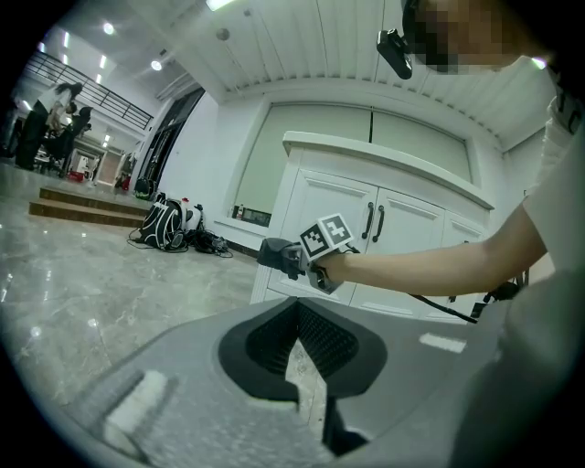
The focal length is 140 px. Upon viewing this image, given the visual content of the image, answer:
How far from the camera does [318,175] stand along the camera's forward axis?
1.465ft

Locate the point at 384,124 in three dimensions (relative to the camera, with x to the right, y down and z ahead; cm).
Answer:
(126.5, -148.9, 142.5)

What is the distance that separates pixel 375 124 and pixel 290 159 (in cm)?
194.2

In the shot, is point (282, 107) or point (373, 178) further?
point (282, 107)

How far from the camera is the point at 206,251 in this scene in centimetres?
120.4

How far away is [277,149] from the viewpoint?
69.68 inches

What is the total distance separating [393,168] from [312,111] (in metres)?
2.055

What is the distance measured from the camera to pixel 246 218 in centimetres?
179.4

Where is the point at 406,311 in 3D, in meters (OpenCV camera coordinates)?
(0.394, 0.282, 0.361)

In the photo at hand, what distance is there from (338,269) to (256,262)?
1270 mm

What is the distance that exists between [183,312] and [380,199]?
844mm

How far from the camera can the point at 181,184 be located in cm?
197.7

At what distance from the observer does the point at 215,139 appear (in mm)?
1865

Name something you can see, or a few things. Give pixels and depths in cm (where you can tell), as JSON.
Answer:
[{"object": "black backpack", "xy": [162, 225]}, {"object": "bare forearm", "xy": [430, 270]}, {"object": "white panelled locker door", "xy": [352, 207], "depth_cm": 42.4}, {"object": "dark blue-grey cloth", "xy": [271, 253], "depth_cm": 35.1}]

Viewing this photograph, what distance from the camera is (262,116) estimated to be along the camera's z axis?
1829 mm

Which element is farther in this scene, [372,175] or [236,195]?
[236,195]

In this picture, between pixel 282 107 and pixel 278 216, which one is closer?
pixel 278 216

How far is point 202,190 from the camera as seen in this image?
5.978ft
